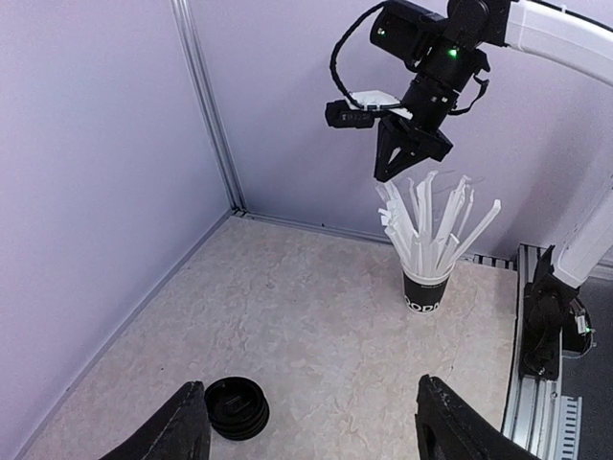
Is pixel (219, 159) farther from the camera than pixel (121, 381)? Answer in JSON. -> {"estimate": true}
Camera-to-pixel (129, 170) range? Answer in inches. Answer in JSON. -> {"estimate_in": 24.3}
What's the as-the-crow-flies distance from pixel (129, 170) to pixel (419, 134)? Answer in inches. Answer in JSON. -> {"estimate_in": 21.7}
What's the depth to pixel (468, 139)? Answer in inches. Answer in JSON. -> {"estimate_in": 21.9}
